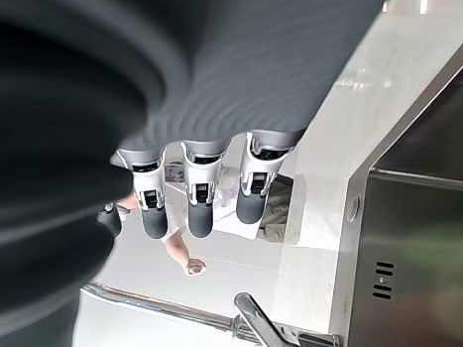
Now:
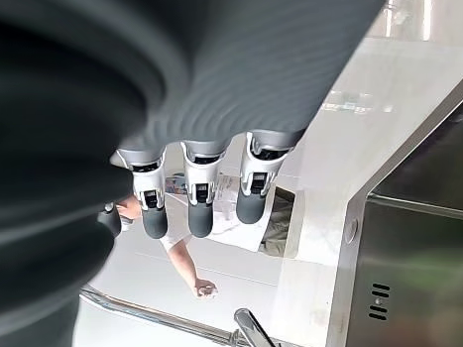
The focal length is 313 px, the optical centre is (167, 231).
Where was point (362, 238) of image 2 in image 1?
[364, 216]
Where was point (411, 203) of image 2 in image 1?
[415, 177]
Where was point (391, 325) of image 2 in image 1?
[395, 304]
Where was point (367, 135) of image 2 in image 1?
[366, 111]
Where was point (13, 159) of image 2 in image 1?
on the gripper
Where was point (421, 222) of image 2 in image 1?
[425, 196]
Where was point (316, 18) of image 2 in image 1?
on the gripper
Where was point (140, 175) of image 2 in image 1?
on the gripper
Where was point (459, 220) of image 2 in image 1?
out of view
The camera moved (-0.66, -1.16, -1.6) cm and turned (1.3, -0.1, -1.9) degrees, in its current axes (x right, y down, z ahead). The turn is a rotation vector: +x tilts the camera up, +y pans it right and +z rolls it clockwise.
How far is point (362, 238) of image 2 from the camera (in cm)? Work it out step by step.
Match in image 1: (364, 216)
Lens distortion: small
Without the rotation = (364, 216) rotated by (-1.3, 0.1, 1.9) degrees = (365, 230)
Parallax in y = 230 − 238 = -8 px, too small to triangulate
Depth ≈ 39.9 cm
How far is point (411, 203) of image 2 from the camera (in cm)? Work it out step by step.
Match in image 1: (415, 177)
Lens distortion: small
Without the rotation = (415, 177) rotated by (-1.3, 0.1, 1.9) degrees = (417, 192)
Parallax in y = 192 − 203 = -11 px
Pixels from centre = 192 − 231 = -39 px
Depth = (focal length × move down − pixels from centre × move ahead) / parallax = (313 × (-1.16) − (-39) × (-1.6)) / (-11) = (-363.08 − 62.4) / (-11) = -425.48 / (-11) = 38.7 cm
